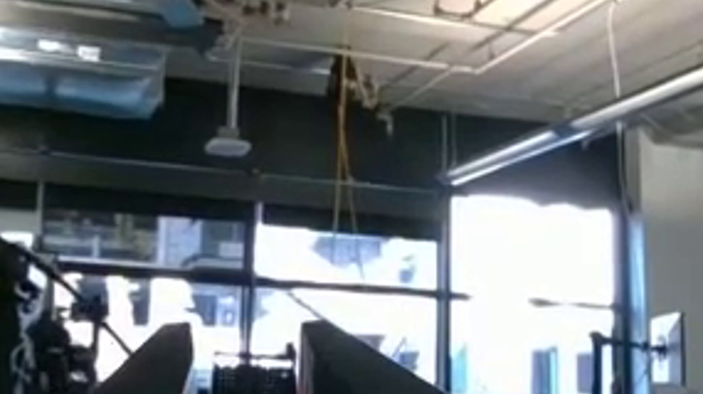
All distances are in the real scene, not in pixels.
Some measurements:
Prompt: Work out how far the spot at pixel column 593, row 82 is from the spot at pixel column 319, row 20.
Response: around 1.78 metres

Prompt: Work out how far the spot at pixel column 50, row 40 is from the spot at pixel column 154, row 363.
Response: around 4.23 metres

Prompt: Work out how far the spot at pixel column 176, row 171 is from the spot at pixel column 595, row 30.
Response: around 2.42 metres

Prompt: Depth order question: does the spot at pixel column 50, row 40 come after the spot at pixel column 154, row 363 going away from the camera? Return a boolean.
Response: true

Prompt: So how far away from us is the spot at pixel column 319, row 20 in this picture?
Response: around 4.35 metres

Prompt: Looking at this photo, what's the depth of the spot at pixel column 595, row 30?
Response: around 4.54 metres

